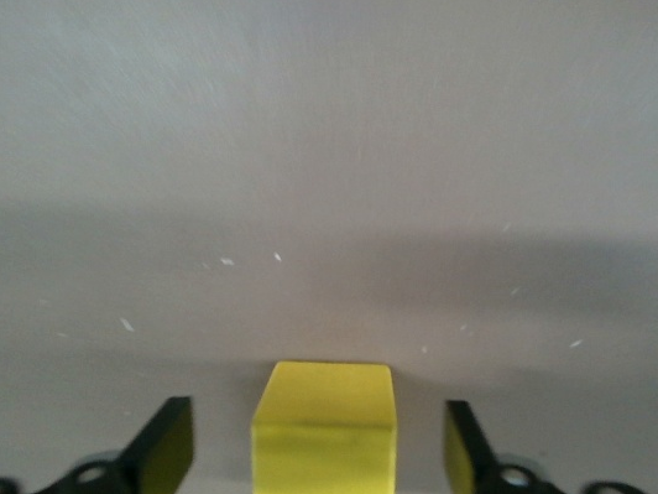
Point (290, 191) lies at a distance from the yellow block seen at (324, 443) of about 9.7 centimetres.
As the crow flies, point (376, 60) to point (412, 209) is 6.1 centimetres.
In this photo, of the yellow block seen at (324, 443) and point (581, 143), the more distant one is point (581, 143).
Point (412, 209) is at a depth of 19.4 centimetres.
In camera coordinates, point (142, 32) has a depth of 19.2 centimetres.
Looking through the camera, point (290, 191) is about 19.7 centimetres away.
